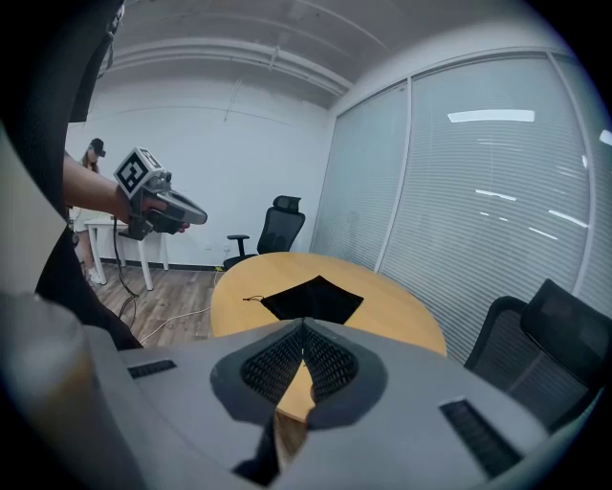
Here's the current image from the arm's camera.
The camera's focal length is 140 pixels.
The depth of the bag seen at x=313, y=299 is 51.3 cm.
The depth of the spot at x=305, y=380 is 22.7 cm.
The depth of the spot at x=274, y=213 is 149.7 cm.
